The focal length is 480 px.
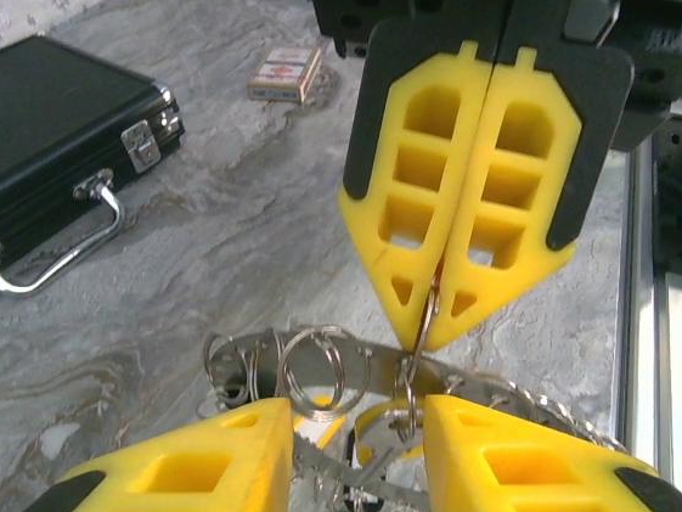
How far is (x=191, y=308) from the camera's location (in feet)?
1.090

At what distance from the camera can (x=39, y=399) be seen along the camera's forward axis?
0.962ft

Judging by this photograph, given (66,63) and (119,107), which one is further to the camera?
(66,63)

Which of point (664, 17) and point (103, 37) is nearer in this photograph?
point (664, 17)

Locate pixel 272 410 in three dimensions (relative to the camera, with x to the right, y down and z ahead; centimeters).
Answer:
(-1.2, 2.7, 8.4)

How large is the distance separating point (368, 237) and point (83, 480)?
2.63 inches

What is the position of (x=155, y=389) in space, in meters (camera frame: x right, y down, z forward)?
(-0.114, 0.082, 0.295)

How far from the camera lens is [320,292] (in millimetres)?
337

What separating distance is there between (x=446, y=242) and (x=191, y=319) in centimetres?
26.0

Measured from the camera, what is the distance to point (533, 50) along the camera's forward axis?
0.092 meters

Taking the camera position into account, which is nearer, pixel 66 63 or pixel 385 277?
pixel 385 277

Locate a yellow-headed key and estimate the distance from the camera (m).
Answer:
[375,418], 0.119 m

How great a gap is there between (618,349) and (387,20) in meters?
0.281

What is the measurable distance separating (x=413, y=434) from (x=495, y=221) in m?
0.055

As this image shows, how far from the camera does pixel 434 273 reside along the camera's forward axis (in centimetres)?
10.5

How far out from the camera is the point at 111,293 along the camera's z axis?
0.343 m

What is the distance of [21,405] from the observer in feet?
0.956

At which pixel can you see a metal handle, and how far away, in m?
(60, 264), 0.351 m

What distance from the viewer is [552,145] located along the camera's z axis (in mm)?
94
